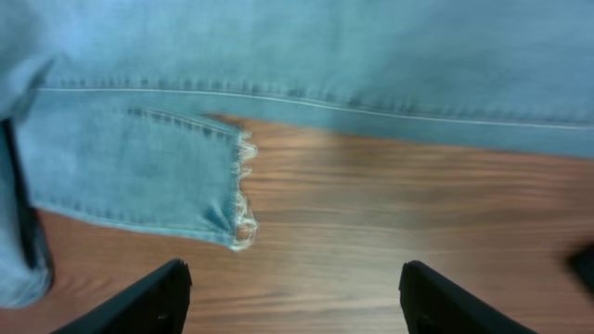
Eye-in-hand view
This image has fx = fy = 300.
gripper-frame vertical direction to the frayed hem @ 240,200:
down
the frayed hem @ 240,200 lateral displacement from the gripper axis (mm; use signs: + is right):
-56
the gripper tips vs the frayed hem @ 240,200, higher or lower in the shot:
lower
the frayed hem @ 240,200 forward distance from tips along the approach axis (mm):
194
